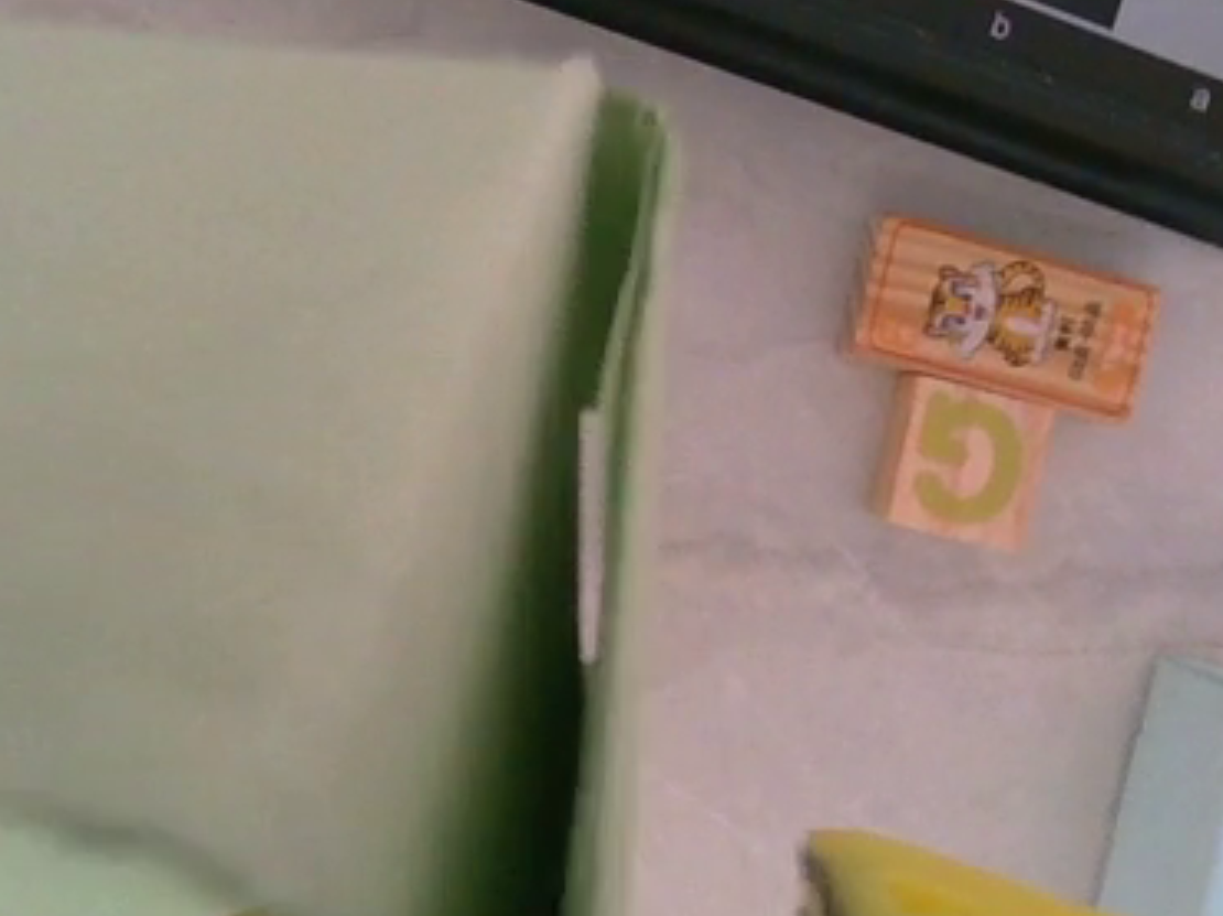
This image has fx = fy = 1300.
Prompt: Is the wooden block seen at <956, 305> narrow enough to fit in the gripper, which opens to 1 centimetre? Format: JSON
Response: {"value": false}

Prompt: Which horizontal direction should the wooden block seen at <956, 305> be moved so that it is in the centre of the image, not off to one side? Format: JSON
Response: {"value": "left"}

